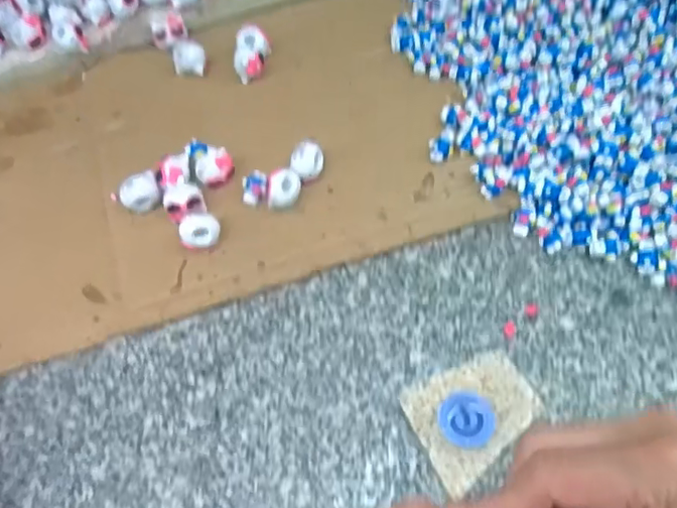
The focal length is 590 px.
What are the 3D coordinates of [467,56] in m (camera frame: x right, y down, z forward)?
(0.098, -0.149, 0.445)

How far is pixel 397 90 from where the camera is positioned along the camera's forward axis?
1.475ft

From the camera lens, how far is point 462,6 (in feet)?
1.524

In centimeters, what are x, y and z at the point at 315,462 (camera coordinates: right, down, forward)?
(-1.3, 11.8, 33.2)

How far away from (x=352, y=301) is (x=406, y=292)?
0.036 meters

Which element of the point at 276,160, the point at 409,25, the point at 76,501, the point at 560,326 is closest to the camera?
the point at 76,501

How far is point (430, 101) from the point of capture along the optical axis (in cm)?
44.1

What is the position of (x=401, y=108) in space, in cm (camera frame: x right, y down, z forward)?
(4.7, -10.9, 44.1)

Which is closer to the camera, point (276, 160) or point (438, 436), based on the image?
point (438, 436)

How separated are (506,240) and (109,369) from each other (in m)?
0.268

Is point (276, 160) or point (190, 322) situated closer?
point (190, 322)

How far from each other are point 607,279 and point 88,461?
336 millimetres

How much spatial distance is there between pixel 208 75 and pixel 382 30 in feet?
0.472

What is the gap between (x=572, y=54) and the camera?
1.449 ft

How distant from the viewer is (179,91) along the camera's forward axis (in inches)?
17.82

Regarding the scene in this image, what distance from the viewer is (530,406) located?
0.336 meters

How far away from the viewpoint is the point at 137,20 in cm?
47.5

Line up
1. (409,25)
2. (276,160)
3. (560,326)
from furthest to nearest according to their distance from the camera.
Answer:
(409,25)
(276,160)
(560,326)

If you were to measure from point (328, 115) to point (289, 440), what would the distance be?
0.778 feet

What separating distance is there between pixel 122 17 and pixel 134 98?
7.6cm

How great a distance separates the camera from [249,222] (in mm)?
396

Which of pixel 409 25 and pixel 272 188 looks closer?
pixel 272 188

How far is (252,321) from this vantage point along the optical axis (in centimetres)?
37.3
